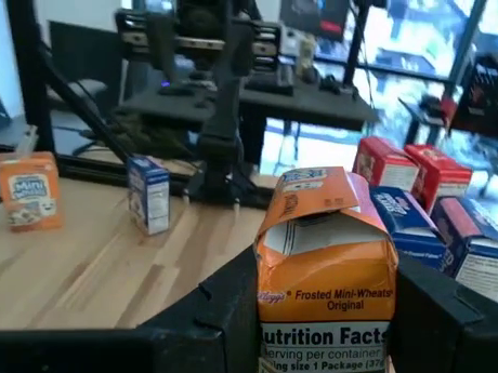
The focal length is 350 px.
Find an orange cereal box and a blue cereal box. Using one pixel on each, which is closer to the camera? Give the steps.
Orange cereal box: at (327, 257), depth ≈ 8.2 cm
Blue cereal box: at (148, 176), depth ≈ 56.6 cm
Comparison: 8.2 < 56.6
Closer: orange cereal box
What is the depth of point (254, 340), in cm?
8.4
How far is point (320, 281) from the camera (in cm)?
8.1
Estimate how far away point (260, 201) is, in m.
0.763
